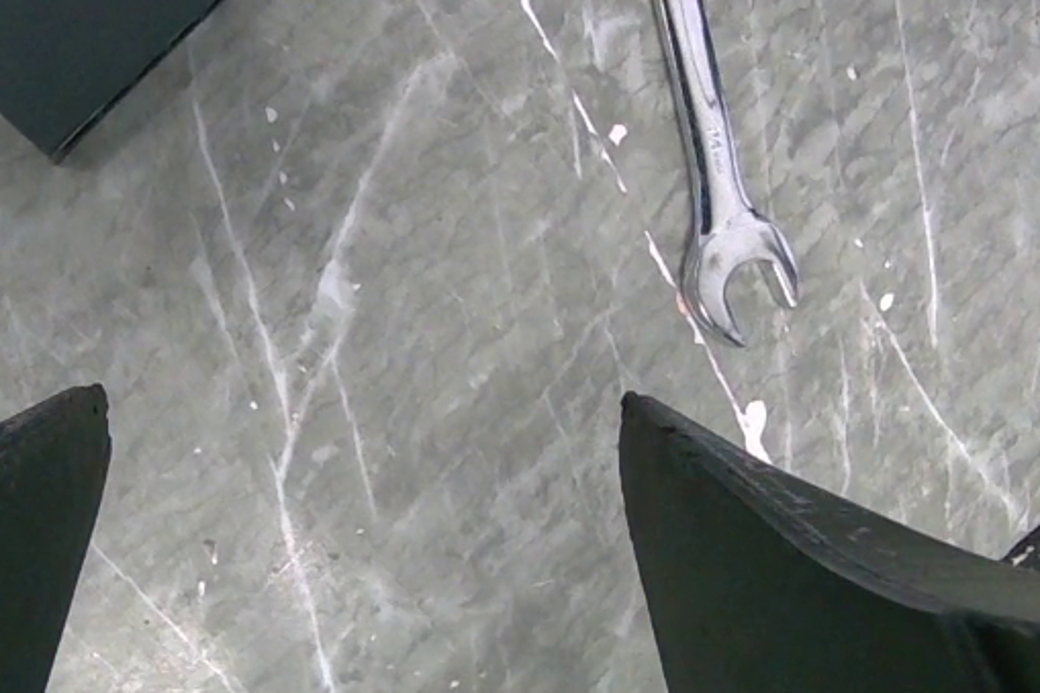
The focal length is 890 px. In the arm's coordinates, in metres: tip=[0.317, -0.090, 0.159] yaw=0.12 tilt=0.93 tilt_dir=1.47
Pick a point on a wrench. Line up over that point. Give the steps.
Wrench: at (732, 242)
Going straight down, the gripper lands at: (254, 361)
Error right in the image: about 0.181 m
Error up in the image: about 0.045 m
Image right, in the arm's axes = (cos(yaw), sin(yaw)) = (cos(0.12), sin(0.12)) = (0.993, 0.120)
Image up, in the arm's axes = (-sin(yaw), cos(yaw)) = (-0.120, 0.993)
Move = error right * image right + error up * image up = 0.181 * (0.993, 0.120) + 0.045 * (-0.120, 0.993) = (0.174, 0.066) m
Goal = tip + move = (0.317, -0.090) + (0.174, 0.066) = (0.491, -0.024) m
Length of the move = sqrt(0.174^2 + 0.066^2) = 0.186 m
Lined up to begin with (within 0.02 m)? 0.186 >= 0.02, so no
